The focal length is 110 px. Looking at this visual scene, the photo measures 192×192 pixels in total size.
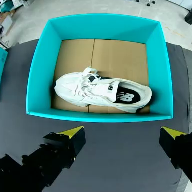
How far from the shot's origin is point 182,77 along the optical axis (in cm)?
33.0

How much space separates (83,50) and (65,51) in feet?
0.241

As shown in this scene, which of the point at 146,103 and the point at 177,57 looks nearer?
the point at 146,103

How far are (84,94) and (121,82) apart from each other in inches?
4.14

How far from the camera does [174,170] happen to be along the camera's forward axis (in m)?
0.288

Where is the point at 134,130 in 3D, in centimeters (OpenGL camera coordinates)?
(12.9, -12.3, -33.3)

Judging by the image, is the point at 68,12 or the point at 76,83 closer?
the point at 76,83

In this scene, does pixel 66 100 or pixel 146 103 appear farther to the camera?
pixel 66 100

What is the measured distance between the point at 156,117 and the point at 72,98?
22.2cm

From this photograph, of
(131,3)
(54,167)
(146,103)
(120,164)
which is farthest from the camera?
(131,3)

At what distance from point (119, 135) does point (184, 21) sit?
2456 millimetres

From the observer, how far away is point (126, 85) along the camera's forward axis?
0.289 metres

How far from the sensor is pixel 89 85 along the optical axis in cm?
27.4

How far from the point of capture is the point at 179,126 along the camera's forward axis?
313 millimetres

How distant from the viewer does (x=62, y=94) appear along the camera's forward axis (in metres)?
0.305

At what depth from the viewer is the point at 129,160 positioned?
1.060 feet

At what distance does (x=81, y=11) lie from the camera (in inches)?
51.35

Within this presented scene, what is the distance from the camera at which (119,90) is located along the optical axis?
305mm

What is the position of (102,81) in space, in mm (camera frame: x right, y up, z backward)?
(15, 35, -258)

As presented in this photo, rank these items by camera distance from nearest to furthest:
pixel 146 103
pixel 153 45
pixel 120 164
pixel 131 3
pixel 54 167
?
pixel 54 167 < pixel 146 103 < pixel 153 45 < pixel 120 164 < pixel 131 3

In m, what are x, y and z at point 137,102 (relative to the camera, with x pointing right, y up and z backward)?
(0.105, -0.018, -0.249)

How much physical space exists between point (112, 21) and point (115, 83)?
205mm
